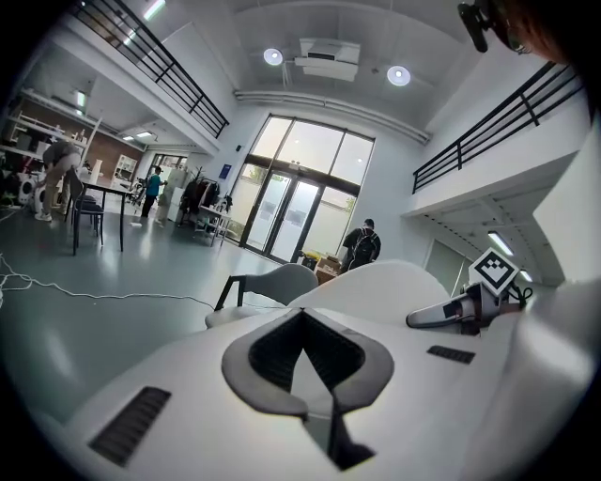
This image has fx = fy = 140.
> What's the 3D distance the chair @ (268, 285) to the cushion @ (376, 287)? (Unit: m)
0.70 metres
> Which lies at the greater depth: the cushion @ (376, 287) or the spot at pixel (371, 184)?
the spot at pixel (371, 184)
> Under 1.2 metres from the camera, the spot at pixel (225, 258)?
no
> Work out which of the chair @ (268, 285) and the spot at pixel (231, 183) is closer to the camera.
the chair @ (268, 285)
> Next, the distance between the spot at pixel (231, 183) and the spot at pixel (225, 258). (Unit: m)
2.38 metres
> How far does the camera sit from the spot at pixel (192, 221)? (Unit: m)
3.44 metres
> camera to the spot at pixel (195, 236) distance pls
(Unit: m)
2.94 metres
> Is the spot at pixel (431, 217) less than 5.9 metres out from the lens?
yes
